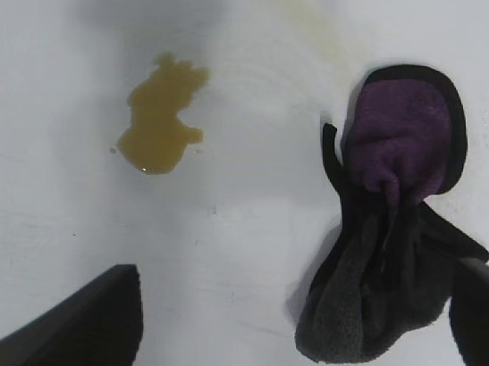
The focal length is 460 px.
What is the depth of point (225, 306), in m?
0.287
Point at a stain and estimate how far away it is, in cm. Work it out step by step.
Position in the image: (154, 144)
Opposite edges: (151, 173), (179, 61)
Size in the image = √((179 - 151)² + (173 - 61)²) = 115 px
True size ≈ 7.4 cm
Distance from the camera = focal length × true size / size in the image = 460 × 7.4 / 115 = 29.6 cm
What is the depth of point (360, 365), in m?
0.272
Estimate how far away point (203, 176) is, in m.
0.288
